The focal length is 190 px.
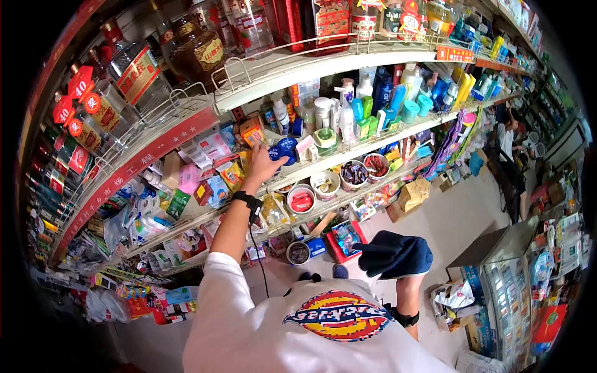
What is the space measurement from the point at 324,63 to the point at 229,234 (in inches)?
17.00

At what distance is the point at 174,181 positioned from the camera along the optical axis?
59.5 cm

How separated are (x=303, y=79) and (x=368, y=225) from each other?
1487 millimetres

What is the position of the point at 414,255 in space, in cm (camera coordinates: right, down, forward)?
(24.2, 14.5, 36.1)

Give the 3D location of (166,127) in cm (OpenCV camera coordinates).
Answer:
(-26.8, -12.2, 27.7)

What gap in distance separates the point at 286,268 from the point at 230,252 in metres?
1.179

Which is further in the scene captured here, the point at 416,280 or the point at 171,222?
the point at 171,222

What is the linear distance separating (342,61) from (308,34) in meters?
0.091

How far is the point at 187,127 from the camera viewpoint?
28.7 cm

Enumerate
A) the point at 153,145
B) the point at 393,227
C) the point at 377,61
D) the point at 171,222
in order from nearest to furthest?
the point at 153,145, the point at 377,61, the point at 171,222, the point at 393,227

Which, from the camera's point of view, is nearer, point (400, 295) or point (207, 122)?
point (207, 122)

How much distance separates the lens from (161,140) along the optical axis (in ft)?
0.910

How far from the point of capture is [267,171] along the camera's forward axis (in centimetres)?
53.3

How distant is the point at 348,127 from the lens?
0.597 metres

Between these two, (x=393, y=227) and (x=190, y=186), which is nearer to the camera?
(x=190, y=186)

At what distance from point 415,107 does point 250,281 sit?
1.565 metres

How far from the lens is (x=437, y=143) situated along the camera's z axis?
111.9cm

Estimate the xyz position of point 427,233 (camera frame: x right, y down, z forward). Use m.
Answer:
(1.166, 0.411, 1.544)

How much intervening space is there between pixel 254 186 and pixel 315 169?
0.271 metres

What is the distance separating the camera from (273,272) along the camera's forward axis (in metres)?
1.348

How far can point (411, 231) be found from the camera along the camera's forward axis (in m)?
1.586

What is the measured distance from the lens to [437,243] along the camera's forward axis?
1.497 metres

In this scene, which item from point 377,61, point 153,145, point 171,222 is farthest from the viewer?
point 171,222
